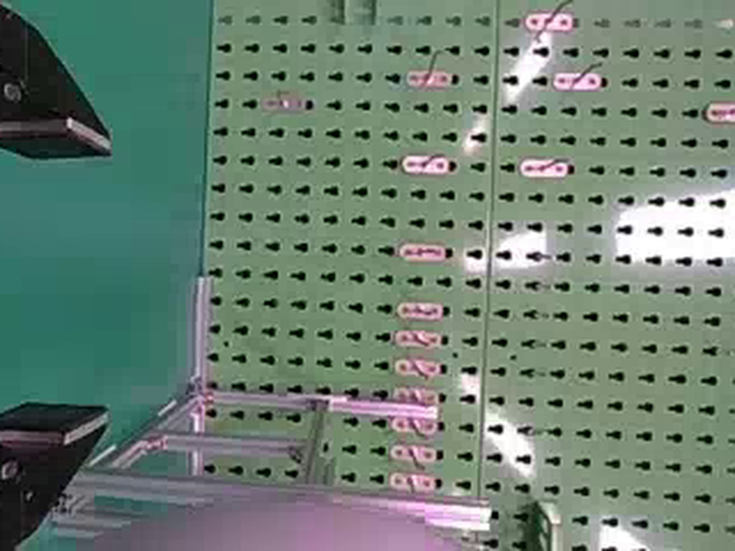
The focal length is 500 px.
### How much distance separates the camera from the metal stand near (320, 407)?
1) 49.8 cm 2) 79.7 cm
2

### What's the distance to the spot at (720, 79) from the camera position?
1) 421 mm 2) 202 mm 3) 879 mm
3

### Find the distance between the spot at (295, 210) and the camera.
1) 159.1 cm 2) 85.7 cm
2

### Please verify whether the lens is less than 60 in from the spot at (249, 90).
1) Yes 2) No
1

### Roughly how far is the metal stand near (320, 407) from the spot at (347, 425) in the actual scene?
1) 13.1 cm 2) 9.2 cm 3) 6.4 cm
2

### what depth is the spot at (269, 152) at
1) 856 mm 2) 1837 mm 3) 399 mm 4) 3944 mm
1

